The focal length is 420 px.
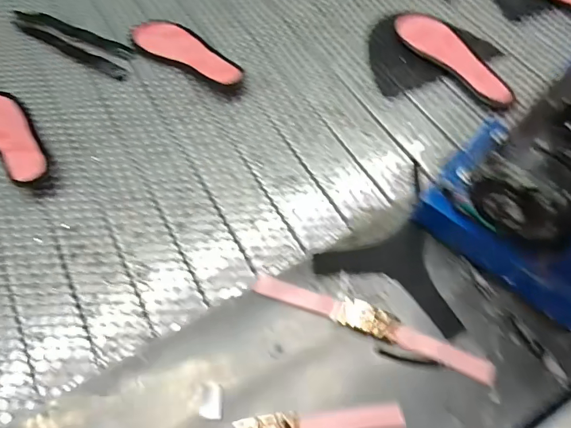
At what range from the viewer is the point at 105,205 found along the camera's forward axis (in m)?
0.553

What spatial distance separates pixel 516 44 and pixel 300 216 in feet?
1.511

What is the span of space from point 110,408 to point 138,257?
17.3 cm

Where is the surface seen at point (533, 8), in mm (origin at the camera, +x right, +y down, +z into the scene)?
(417, -345, 708)

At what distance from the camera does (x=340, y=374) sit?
427 mm

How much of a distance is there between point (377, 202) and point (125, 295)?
33.2 centimetres

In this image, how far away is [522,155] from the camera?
0.366 meters

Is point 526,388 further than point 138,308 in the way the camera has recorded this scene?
No

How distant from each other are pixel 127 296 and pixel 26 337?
0.117 metres

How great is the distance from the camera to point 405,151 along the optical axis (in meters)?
0.585

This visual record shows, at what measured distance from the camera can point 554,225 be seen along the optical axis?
358mm

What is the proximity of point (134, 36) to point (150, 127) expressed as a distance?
0.624 ft

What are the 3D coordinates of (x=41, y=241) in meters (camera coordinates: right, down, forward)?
(-0.308, 0.035, 0.533)

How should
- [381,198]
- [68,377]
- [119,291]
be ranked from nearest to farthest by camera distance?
1. [68,377]
2. [119,291]
3. [381,198]

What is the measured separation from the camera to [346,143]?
23.30 inches

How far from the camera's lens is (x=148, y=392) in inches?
16.43

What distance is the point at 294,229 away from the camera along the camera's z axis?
1.758 feet

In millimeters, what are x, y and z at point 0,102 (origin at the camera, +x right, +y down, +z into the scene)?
(-427, -167, 633)

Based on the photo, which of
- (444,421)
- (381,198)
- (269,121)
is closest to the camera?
(444,421)

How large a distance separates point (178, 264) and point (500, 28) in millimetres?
631

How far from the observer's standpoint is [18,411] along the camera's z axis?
438mm

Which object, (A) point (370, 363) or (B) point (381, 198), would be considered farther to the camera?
(B) point (381, 198)
